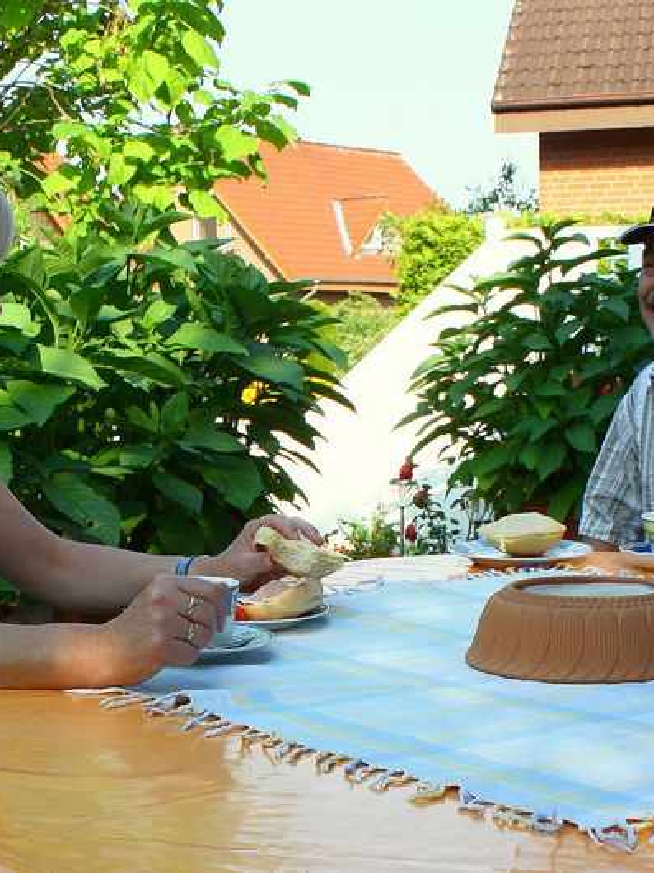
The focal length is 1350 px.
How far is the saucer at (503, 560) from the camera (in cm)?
238.7
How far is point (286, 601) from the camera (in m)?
1.86
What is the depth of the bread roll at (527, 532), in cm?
237.3
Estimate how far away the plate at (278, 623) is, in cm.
184.0
